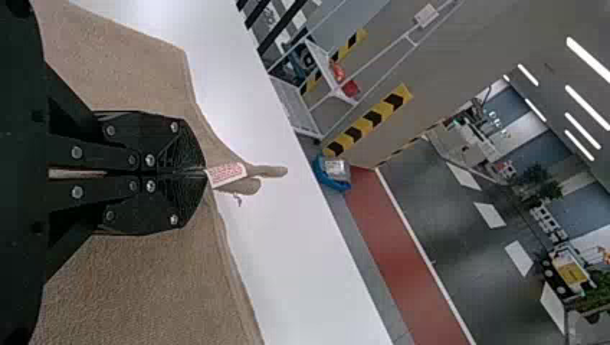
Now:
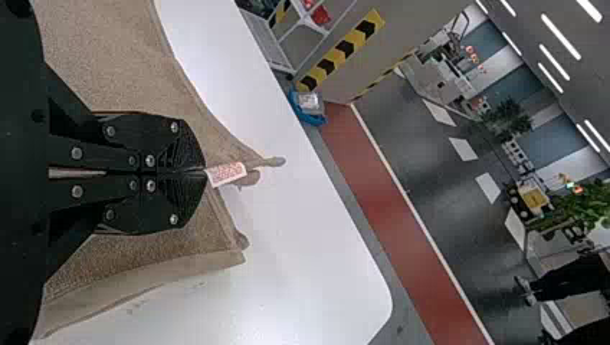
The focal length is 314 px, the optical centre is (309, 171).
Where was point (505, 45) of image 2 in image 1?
[528, 111]
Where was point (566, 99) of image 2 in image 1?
[597, 168]
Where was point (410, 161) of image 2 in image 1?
[433, 225]
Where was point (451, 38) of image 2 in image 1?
[473, 103]
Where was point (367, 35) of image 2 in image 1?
[395, 107]
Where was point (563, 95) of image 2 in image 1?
[594, 163]
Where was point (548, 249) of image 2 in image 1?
[595, 335]
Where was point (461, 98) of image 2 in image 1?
[485, 161]
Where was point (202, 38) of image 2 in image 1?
[250, 149]
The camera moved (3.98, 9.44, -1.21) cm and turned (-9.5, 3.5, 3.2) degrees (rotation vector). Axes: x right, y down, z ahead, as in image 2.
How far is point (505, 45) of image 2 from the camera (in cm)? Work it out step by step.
Match in image 1: (528, 111)
Lens distortion: small
Without the rotation = (528, 111) rotated by (9.5, -3.5, -3.2) degrees = (505, 46)
Parallax in y = 46 - 45 = 1 px, too small to triangulate
Depth by eye ≈ 1134.7 cm
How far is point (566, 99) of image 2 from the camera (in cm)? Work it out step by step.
Match in image 1: (597, 168)
Lens distortion: small
Without the rotation = (597, 168) rotated by (9.5, -3.5, -3.2) degrees = (567, 102)
Parallax in y = 102 - 99 = 3 px, too small to triangulate
Depth by eye ≈ 1014.0 cm
